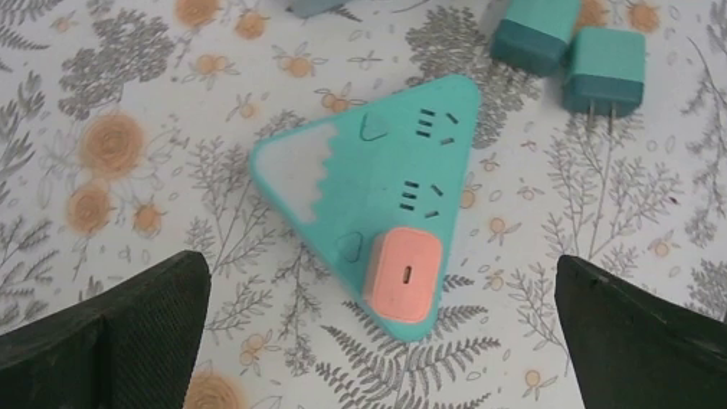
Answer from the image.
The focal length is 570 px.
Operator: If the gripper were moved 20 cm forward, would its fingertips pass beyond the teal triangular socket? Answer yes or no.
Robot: Yes
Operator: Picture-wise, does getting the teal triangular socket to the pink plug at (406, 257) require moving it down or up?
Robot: down
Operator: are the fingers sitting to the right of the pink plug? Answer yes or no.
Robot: No
